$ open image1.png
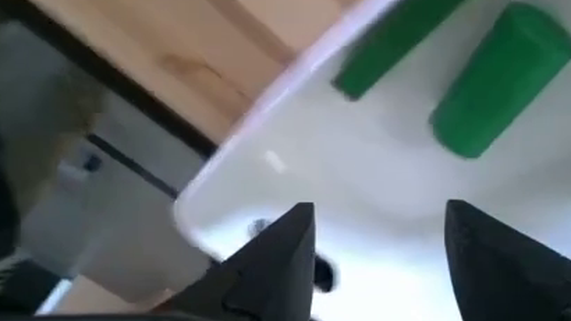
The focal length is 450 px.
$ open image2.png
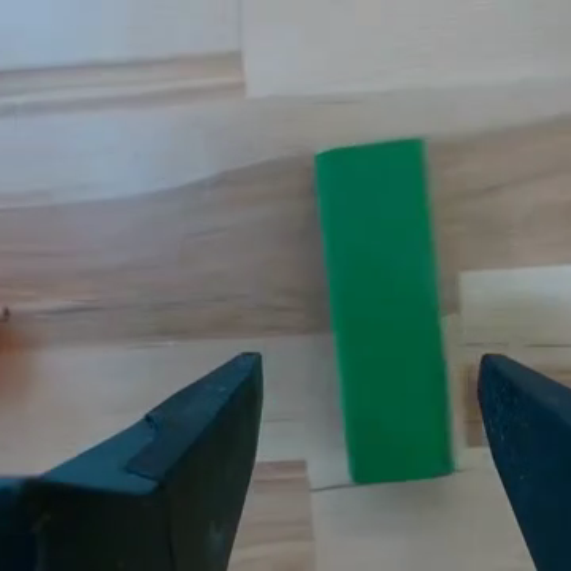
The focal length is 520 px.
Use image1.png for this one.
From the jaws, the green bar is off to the right as seen in the photo.
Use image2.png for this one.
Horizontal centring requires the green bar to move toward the left.
